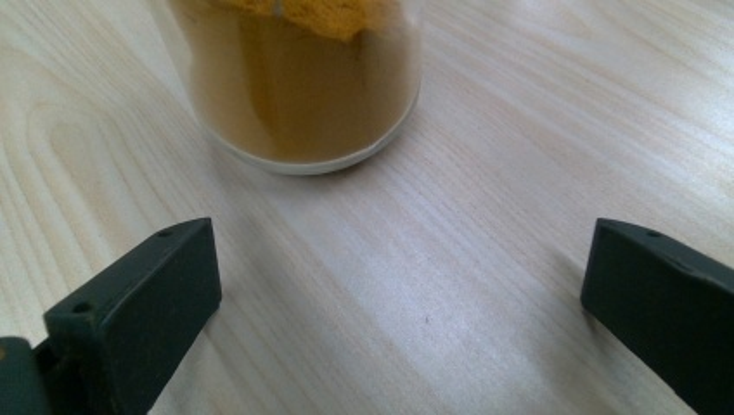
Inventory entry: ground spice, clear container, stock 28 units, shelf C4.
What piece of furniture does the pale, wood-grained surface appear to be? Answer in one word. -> Table
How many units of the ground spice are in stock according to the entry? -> 28 units
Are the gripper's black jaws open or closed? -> The gripper's jaws are open.
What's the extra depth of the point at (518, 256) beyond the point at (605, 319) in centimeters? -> Around 4.7 cm, I think.
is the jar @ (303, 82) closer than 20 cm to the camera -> Yep
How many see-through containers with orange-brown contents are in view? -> Just one
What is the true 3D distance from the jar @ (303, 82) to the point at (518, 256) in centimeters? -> roughly 9.6 cm
